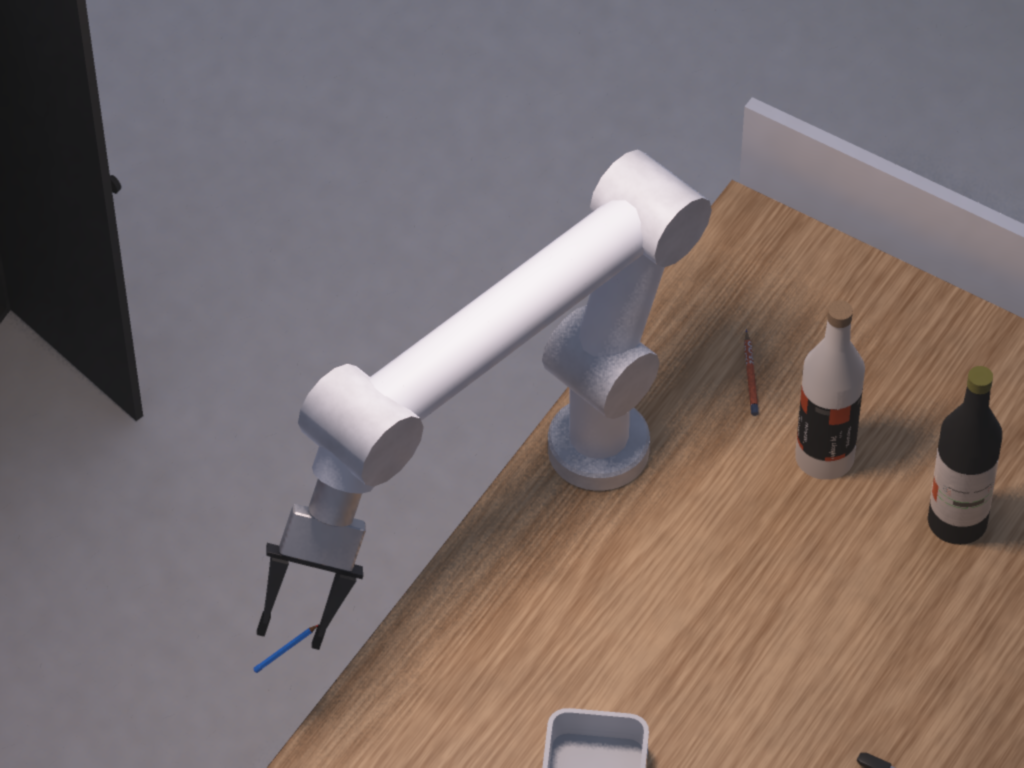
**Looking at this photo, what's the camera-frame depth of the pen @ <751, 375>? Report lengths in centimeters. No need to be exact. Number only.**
483

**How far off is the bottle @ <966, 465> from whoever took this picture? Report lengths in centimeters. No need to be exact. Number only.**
454

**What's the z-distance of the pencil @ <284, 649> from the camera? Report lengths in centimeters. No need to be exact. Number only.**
443

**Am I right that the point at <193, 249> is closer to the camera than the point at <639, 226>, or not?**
No

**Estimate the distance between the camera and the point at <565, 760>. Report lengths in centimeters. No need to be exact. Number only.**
448

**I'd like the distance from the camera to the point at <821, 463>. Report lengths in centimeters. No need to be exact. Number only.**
471

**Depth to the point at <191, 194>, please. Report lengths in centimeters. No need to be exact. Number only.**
584

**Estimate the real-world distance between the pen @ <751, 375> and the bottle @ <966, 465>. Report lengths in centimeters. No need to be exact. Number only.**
39

